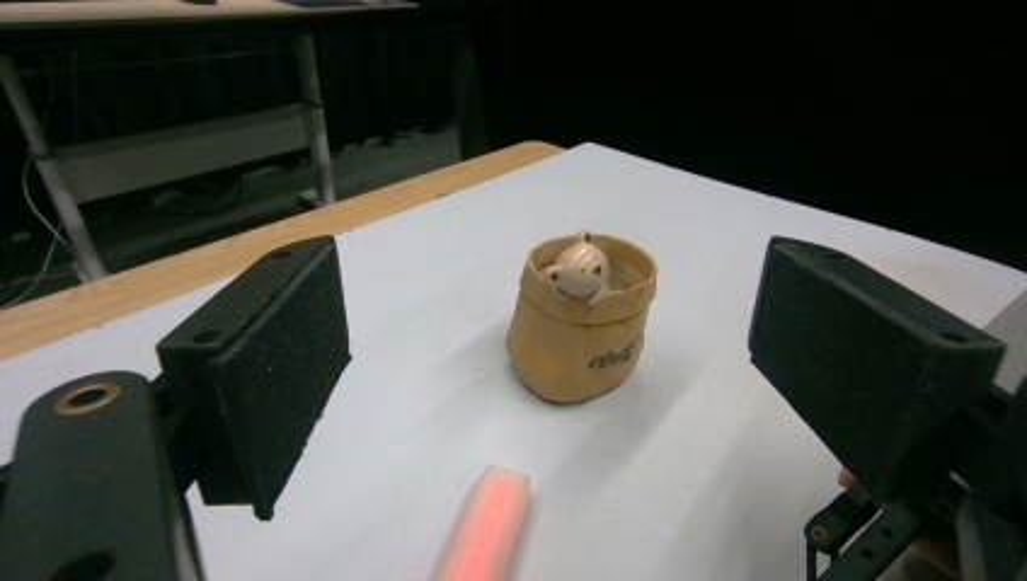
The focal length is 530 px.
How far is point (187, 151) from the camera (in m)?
1.576
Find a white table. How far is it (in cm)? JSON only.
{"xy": [749, 228], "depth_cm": 53.6}
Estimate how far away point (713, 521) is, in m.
0.258
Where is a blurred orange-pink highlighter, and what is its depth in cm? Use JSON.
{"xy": [485, 528], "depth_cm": 23.2}
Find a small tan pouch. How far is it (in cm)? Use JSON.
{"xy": [582, 320], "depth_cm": 28.3}
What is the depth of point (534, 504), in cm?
26.0
